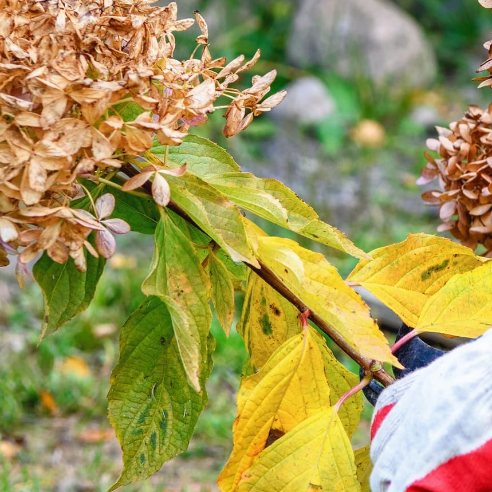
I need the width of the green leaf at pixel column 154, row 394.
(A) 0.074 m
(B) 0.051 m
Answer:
(B) 0.051 m
